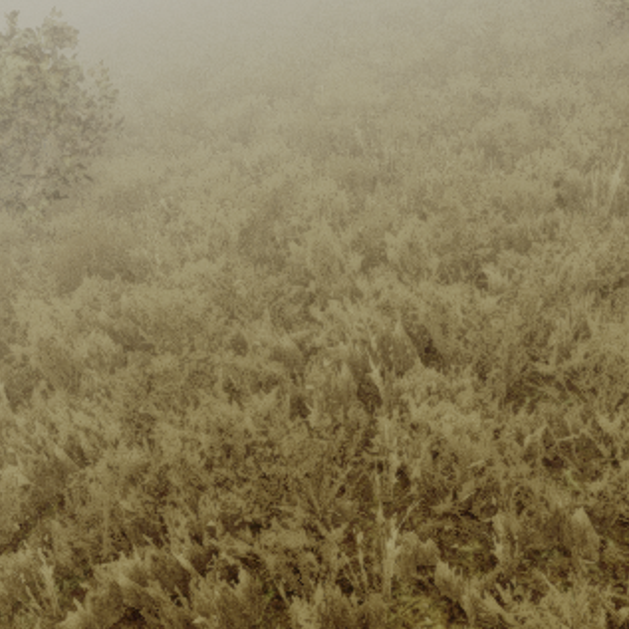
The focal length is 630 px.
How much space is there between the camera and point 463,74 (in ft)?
25.5

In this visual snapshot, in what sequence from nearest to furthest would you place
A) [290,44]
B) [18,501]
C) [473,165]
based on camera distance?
1. [18,501]
2. [473,165]
3. [290,44]

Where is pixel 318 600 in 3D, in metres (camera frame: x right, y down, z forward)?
(0.00, 1.13, 2.56)

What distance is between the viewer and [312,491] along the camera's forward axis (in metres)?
3.28

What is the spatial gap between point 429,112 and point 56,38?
17.6 ft

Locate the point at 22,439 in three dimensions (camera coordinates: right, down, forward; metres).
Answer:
(-1.89, 0.80, 3.88)

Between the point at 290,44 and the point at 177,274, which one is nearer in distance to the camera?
the point at 177,274

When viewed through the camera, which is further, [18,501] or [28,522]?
[28,522]

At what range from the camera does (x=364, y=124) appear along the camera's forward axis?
8.03 m

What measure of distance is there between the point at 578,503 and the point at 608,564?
29 cm

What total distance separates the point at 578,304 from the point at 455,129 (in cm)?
354

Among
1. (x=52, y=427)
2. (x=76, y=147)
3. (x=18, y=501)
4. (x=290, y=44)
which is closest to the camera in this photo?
(x=18, y=501)

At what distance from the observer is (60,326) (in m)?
5.03

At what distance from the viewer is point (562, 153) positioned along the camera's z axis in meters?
6.15

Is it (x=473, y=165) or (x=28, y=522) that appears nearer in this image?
(x=28, y=522)

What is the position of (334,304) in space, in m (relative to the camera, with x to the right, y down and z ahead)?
(0.11, -0.07, 4.39)

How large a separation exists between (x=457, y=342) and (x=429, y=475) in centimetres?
94

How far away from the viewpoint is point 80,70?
29.6 feet

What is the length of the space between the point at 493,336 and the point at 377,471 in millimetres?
1050

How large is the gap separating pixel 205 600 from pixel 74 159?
20.6 ft

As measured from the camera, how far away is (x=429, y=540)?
305cm

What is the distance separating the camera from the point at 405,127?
6983 mm

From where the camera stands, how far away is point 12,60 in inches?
280
